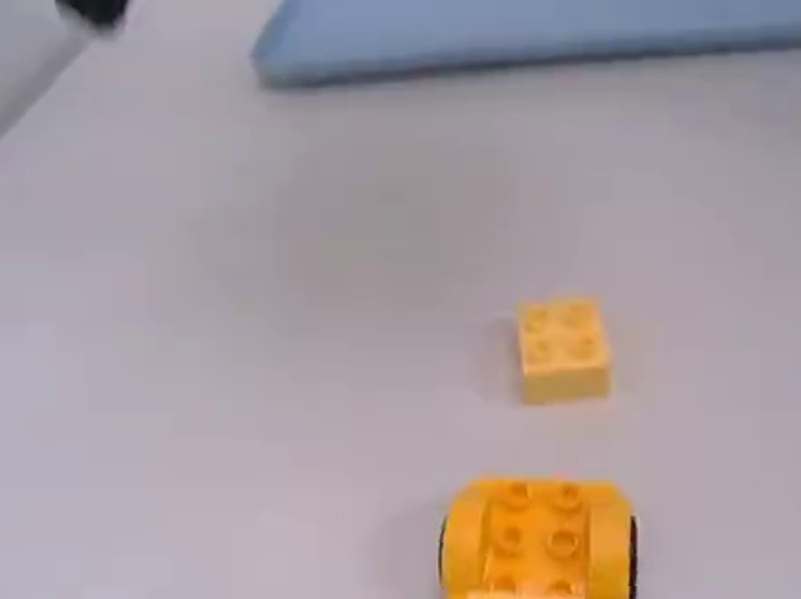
Input: Judging by the image, how wide do you think the yellow brick located at [565, 354] is? Give it in meters.
Output: About 0.032 m
Input: What's the camera's distance to the yellow brick located at [565, 354]? Give it in meters.
Output: About 0.270 m
